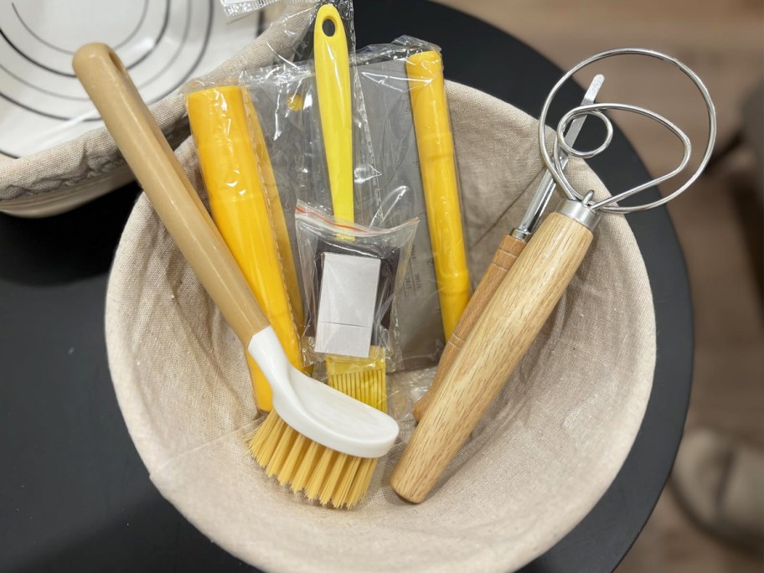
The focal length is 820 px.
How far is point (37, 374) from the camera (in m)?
0.407
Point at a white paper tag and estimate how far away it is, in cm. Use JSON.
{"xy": [347, 304], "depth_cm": 38.0}
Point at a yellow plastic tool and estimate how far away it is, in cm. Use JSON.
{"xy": [340, 182], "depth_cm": 38.9}
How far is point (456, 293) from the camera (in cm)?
41.1
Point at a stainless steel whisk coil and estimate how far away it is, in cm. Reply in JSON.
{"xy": [599, 113], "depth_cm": 37.0}
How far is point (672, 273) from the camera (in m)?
0.428
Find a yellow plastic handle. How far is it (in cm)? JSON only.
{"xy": [246, 209], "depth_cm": 36.1}
